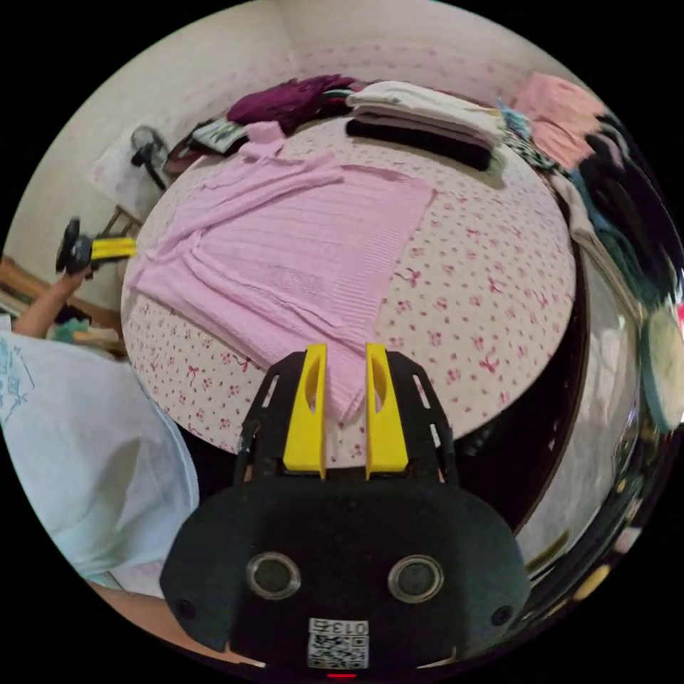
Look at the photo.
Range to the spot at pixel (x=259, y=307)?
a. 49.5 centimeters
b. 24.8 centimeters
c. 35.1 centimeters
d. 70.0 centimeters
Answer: b.
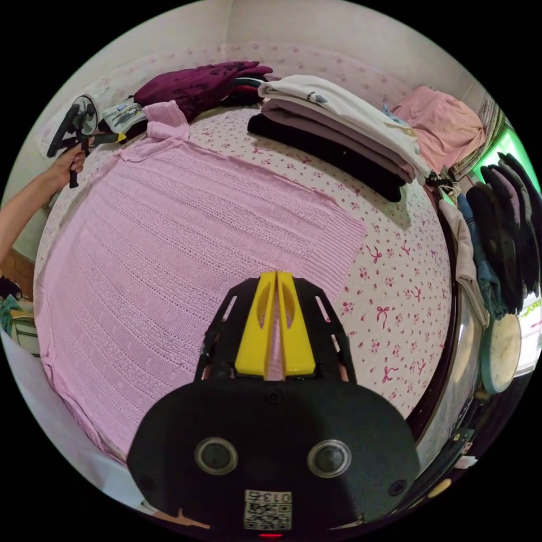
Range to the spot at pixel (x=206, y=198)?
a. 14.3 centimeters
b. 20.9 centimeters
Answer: b.
